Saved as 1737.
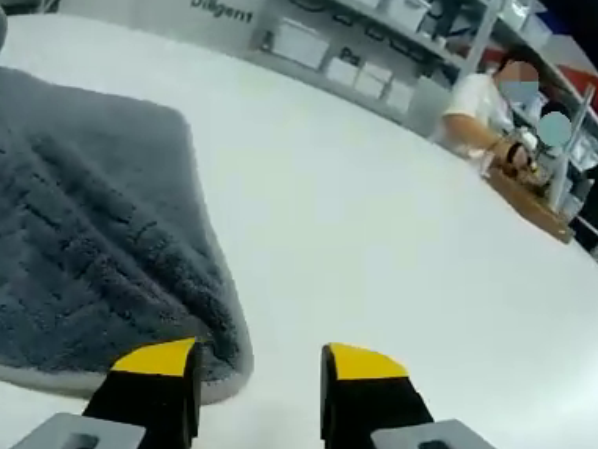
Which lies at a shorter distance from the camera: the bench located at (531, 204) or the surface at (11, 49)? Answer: surface at (11, 49)
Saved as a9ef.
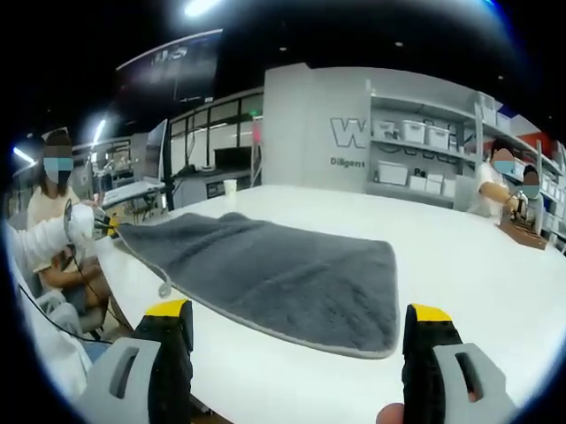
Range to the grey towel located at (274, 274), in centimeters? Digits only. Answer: 32.0
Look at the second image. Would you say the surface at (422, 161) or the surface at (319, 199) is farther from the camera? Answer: surface at (422, 161)
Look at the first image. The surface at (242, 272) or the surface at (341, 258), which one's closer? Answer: surface at (242, 272)
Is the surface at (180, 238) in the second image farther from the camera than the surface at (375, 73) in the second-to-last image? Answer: No.
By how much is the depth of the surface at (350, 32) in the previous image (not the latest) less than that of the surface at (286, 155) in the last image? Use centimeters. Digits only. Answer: 44.7
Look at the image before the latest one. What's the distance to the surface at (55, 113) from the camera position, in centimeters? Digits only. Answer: 22.6
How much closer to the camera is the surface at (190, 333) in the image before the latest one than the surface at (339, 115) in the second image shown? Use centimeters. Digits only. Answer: 233.4
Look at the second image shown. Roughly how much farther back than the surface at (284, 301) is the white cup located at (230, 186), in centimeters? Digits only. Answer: 67.1
